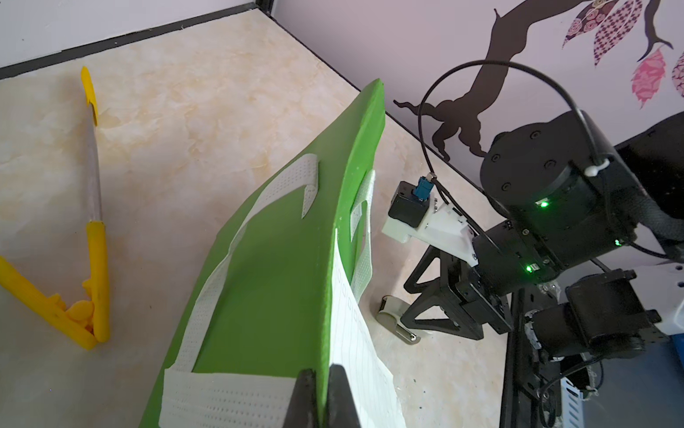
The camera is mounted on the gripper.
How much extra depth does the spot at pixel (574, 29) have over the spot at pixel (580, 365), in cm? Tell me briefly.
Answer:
10 centimetres farther.
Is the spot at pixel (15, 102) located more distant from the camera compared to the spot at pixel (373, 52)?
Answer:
No
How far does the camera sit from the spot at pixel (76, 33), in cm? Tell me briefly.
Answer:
Depth: 40 centimetres.
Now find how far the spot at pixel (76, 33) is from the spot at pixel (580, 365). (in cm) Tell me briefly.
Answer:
84 centimetres
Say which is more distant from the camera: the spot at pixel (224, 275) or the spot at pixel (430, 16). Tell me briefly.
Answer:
Looks like the spot at pixel (430, 16).
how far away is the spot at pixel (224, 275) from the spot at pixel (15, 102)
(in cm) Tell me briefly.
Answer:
My estimate is 36 centimetres.
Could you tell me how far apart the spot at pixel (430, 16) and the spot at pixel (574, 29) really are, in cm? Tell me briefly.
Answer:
approx 24 centimetres
